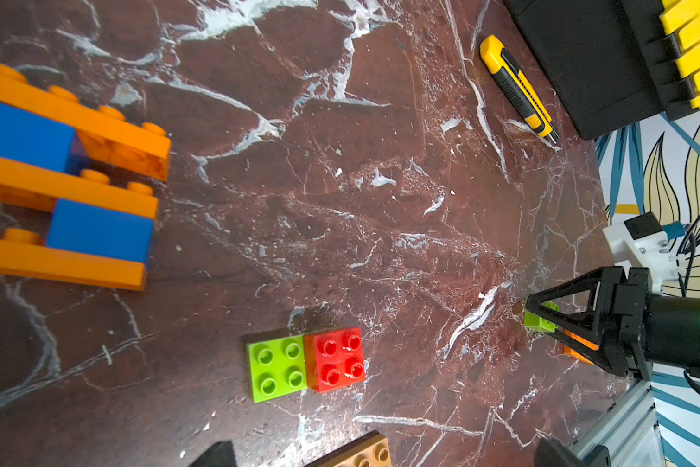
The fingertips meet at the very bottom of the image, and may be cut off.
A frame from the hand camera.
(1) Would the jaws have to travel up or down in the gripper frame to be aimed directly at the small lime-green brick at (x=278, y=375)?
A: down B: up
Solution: A
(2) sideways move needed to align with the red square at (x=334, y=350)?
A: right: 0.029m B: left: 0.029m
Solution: B
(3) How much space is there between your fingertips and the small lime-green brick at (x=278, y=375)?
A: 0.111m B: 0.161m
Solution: A
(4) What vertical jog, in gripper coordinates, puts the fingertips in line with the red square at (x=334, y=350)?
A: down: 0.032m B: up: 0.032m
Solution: A
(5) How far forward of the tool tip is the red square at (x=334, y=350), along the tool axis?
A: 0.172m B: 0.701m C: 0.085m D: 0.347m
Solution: C
